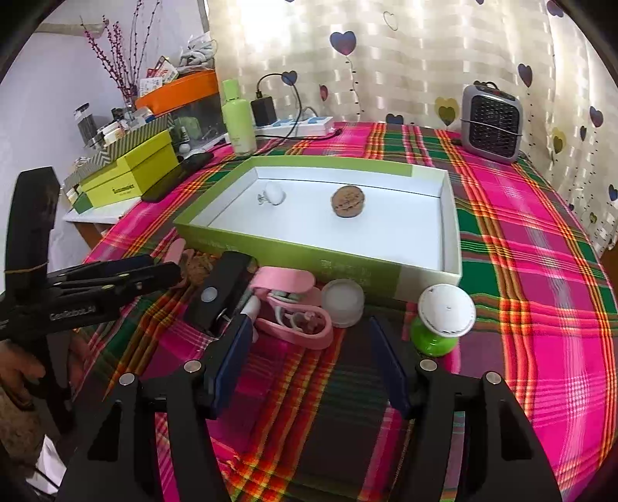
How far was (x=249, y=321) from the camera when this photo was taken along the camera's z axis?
106mm

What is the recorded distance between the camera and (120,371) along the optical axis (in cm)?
13.3

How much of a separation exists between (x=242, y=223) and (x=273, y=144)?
26.5 centimetres

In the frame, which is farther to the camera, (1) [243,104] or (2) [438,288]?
(1) [243,104]

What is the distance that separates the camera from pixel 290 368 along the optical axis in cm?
13.1

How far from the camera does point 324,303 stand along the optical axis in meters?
0.144

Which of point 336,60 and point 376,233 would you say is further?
point 336,60

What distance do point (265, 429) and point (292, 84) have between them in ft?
2.269

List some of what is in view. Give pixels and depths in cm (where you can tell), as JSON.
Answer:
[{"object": "small white suction hook", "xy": [272, 194], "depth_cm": 25.4}, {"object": "small grey heater", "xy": [493, 123]}, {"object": "walnut", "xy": [347, 201], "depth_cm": 20.9}, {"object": "black clip", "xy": [219, 293], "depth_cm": 15.4}, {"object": "frosted cap", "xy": [343, 303], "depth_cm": 14.1}, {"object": "white-and-green knob", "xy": [443, 316], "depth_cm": 10.6}]

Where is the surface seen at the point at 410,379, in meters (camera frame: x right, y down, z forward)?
(0.035, 0.041, 0.067)

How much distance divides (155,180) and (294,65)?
0.445 metres

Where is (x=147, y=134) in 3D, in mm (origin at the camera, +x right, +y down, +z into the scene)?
(-359, -279, 390)

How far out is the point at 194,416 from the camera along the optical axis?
51mm

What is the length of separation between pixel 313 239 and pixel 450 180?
0.679ft

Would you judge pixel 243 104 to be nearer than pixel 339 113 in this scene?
Yes

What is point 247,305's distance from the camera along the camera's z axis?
0.488ft

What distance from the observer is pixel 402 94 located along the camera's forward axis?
42.4 cm

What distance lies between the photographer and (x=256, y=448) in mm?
97
